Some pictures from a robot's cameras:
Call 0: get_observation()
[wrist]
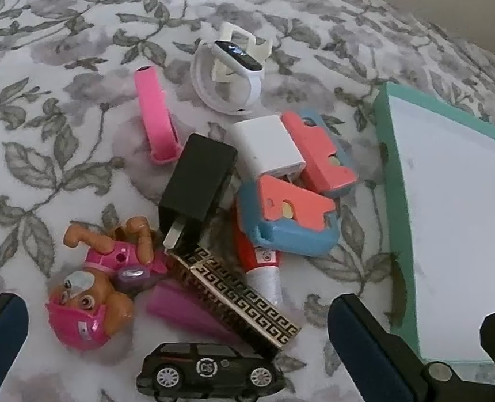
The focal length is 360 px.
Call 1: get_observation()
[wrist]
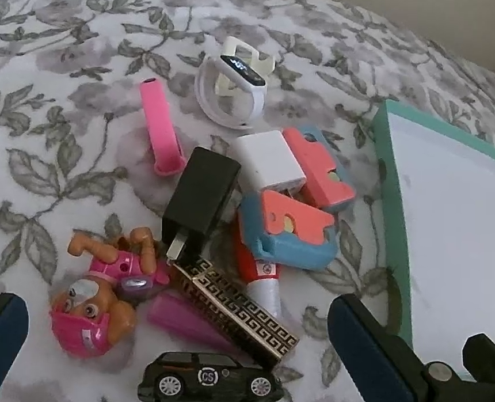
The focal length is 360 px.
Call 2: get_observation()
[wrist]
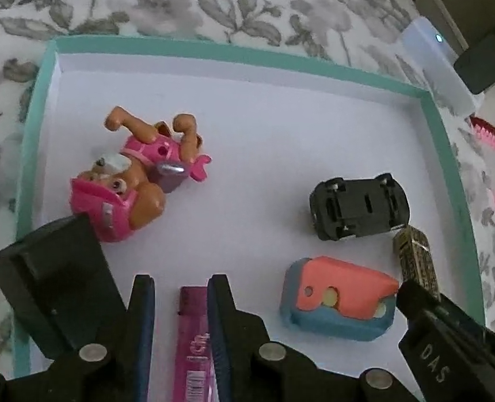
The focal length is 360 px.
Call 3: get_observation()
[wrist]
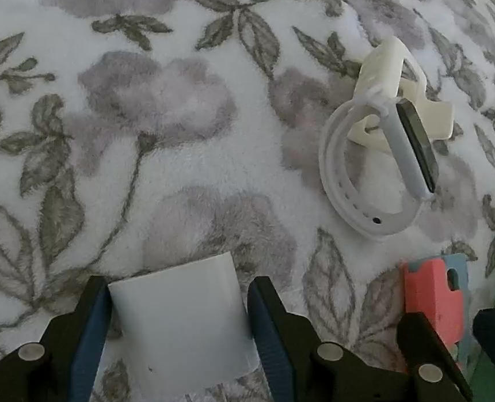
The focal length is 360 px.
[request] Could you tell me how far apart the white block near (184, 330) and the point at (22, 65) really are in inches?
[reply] 5.2
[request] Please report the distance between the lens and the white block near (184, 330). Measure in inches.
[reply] 4.1
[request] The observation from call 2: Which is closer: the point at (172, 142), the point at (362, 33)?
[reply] point at (172, 142)
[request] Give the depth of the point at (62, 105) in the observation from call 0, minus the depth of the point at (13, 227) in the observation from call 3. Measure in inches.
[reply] 5.1
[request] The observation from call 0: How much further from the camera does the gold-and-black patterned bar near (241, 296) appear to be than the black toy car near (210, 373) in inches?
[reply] 1.2
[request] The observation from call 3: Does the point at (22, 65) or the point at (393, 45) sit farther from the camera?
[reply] point at (393, 45)
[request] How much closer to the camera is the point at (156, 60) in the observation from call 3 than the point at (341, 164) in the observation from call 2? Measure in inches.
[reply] 3.7
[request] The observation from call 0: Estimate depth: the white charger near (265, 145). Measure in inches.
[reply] 9.1
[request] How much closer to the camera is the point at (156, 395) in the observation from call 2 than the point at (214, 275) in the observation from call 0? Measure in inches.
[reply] 1.3
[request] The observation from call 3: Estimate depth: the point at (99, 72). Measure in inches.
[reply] 5.4
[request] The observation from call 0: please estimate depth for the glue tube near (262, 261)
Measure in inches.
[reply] 7.9
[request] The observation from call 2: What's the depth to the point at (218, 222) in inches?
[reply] 7.7
